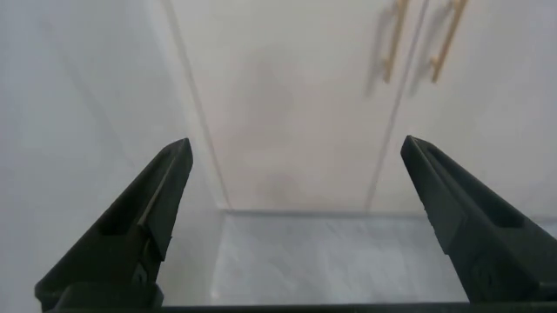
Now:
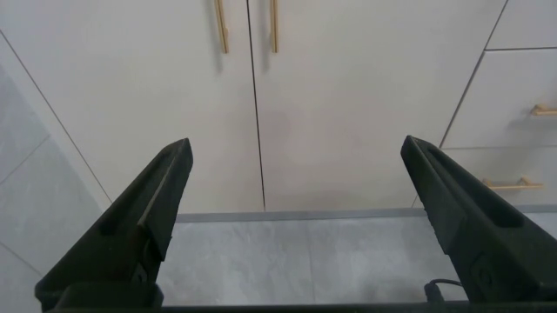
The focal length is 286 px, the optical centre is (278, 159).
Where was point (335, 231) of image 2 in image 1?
[422, 232]
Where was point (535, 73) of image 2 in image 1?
out of view
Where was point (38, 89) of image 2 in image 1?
[204, 109]
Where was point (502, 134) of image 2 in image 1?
out of view
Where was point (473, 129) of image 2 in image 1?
out of view
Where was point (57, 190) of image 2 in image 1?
[196, 193]
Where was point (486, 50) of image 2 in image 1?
out of view
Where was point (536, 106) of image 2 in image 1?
out of view
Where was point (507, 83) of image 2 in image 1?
out of view
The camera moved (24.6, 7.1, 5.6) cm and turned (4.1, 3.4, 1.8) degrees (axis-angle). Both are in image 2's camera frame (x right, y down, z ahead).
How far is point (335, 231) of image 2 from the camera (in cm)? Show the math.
In image 1: (422, 232)
Lens distortion: small
Corrected for the turn = (422, 232) rotated by (-4.1, -3.4, -1.8) degrees = (406, 248)
Shift in x = 406 - 335 = 71 px
Pixels from centre = 406 - 278 = 128 px
Depth = (focal length × move right - pixels from centre × move ahead) / shift = (286 × 24.6 - 128 × 5.6) / 71 = (7035.6 - 716.8) / 71 = 6318.8 / 71 = 89.0 cm
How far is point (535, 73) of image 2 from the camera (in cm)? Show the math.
In image 1: out of view, so can't triangulate
Estimated depth ≈ 49.3 cm
